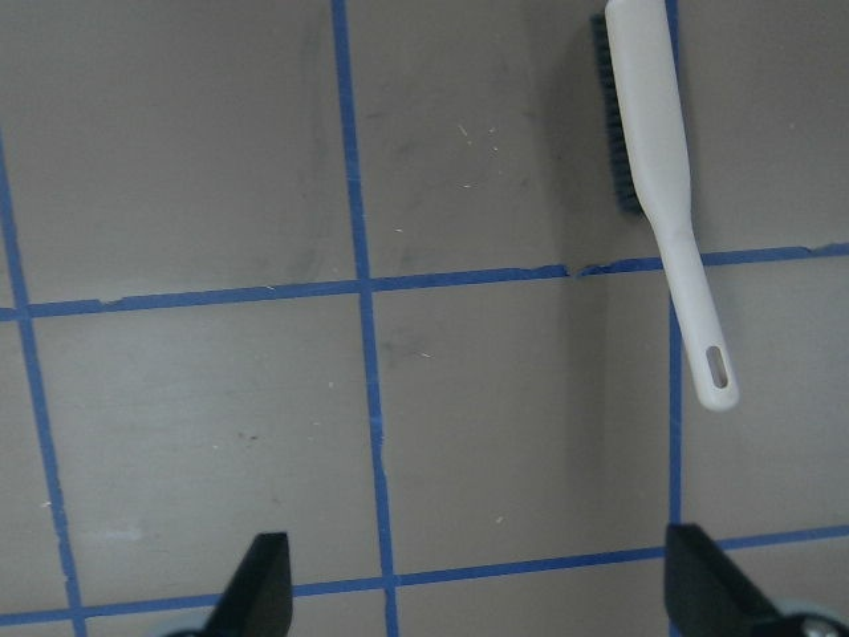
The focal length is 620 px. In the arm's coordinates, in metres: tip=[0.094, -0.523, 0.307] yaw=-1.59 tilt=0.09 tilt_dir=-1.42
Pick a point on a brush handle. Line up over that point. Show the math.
Brush handle: pixel (714, 378)
Spot straight below the gripper: (412, 361)
Error right in the picture ≈ 0.190 m
Error up in the picture ≈ -0.004 m
Picture right, in the arm's axes = (cos(yaw), sin(yaw)) = (cos(-1.59), sin(-1.59)) = (-0.019, -1.000)
Picture up, in the arm's axes = (-sin(yaw), cos(yaw)) = (1.000, -0.019)
Move = error right · picture right + error up · picture up = 0.190 · (-0.019, -1.000) + (-0.004) · (1.000, -0.019) = (-0.008, -0.190) m
Target = tip + move = (0.094, -0.523) + (-0.008, -0.190) = (0.086, -0.713) m
Distance to move = √((-0.008)² + (-0.190)²) = 0.190 m
Lined up already (within 0.02 m)? 0.190 ≥ 0.02, so no
